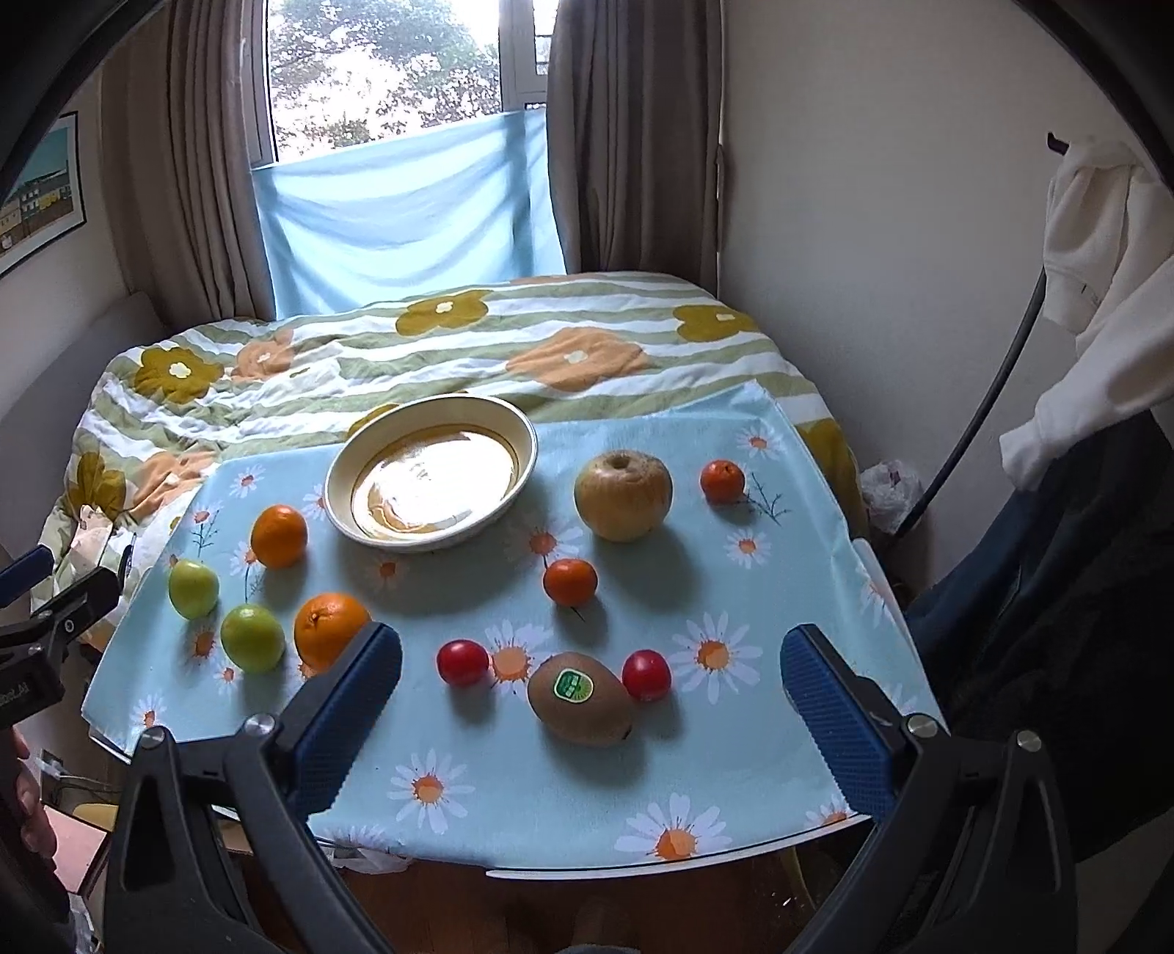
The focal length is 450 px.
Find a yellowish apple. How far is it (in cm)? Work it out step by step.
Pixel: (622, 495)
Edges: (574, 496), (672, 496)
Apparent size = 672 − 574 = 98 px
Real size ≈ 7.0 cm
Depth = focal length × real size ÷ apparent size = 450 × 7.0 ÷ 98 = 32.1 cm
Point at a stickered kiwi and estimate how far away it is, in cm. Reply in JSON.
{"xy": [579, 698], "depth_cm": 22.8}
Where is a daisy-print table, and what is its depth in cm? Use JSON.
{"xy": [734, 792], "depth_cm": 21.2}
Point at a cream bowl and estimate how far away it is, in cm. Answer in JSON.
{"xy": [527, 434], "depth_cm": 39.7}
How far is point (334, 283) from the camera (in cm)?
134.1
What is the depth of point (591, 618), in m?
0.30
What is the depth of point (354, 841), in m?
0.18
